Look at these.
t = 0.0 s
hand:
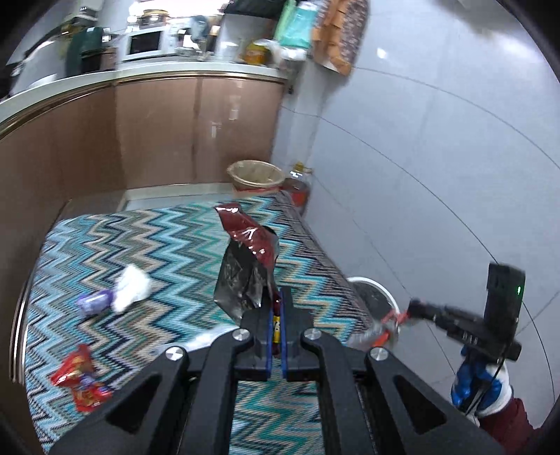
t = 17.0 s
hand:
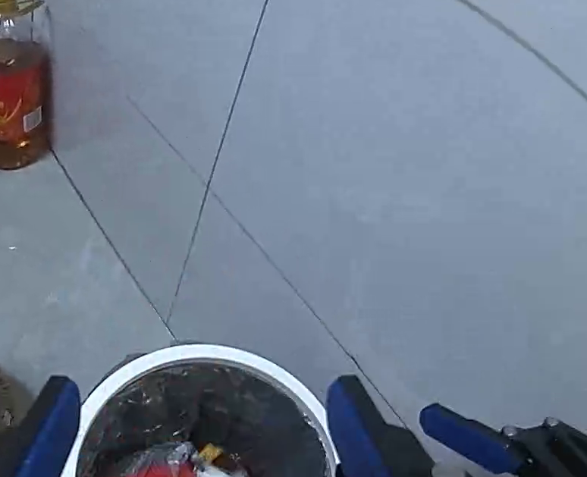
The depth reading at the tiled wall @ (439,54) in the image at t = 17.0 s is 26.9 cm.
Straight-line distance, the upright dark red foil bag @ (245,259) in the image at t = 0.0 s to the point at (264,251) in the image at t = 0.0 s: 1.2 cm.
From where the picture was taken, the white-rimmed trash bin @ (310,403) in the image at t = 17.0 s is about 41.1 cm away.
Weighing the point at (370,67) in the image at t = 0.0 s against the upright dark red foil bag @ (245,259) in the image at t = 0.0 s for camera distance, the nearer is the upright dark red foil bag @ (245,259) in the image at t = 0.0 s.
